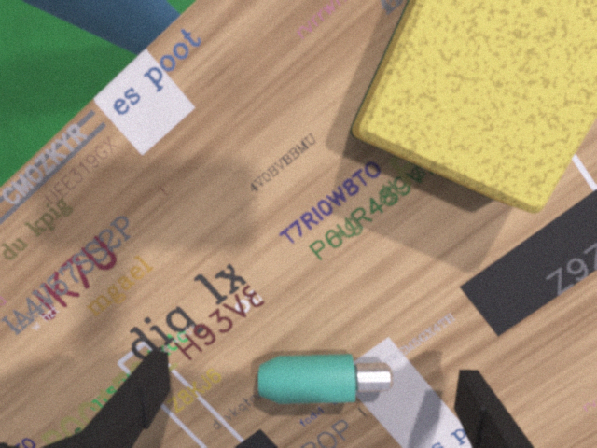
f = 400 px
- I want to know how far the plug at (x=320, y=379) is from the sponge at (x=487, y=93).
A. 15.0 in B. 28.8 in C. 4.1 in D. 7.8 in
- C
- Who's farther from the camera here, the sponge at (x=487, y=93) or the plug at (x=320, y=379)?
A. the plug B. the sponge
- A
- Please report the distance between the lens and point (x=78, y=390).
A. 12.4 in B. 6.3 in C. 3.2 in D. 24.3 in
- B
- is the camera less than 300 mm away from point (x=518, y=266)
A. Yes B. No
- A
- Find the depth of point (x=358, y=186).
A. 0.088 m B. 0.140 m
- B
